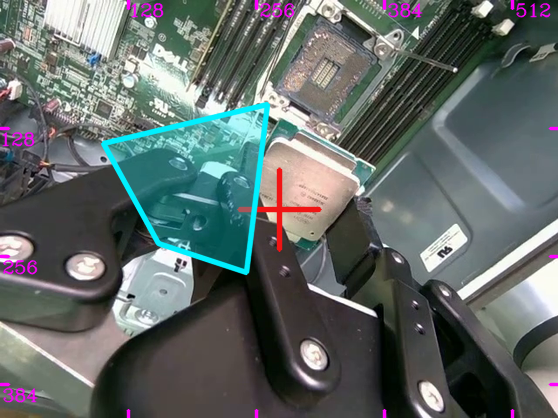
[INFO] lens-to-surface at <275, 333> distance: 6.3 cm.
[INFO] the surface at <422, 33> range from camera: 23.7 cm.
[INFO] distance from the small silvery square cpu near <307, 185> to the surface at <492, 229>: 10.9 cm.
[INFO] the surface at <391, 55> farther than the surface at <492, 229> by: 6.3 cm.
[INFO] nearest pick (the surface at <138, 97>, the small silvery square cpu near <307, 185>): The small silvery square cpu near <307, 185>.
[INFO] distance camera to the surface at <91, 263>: 6.2 cm.
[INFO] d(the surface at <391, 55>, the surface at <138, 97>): 19.1 cm.
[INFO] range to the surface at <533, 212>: 16.6 cm.
